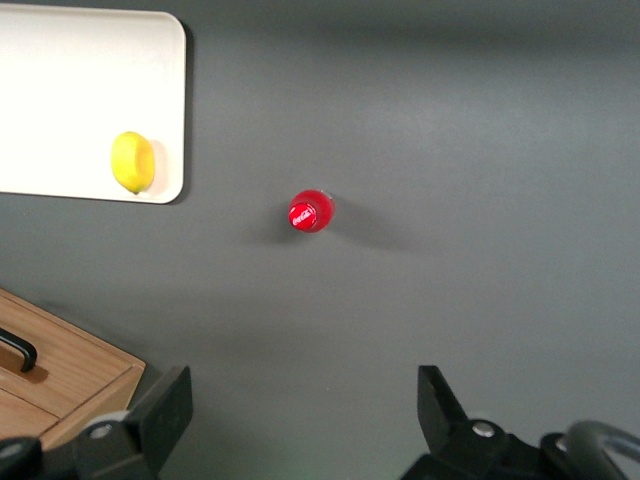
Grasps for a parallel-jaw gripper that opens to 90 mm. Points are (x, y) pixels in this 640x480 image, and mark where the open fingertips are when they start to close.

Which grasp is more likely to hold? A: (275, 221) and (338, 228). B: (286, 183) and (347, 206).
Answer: A

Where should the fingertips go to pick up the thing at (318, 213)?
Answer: [[275, 221], [341, 205]]

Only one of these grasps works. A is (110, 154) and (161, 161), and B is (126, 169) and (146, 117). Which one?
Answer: A

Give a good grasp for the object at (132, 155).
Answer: [[107, 162], [164, 158]]

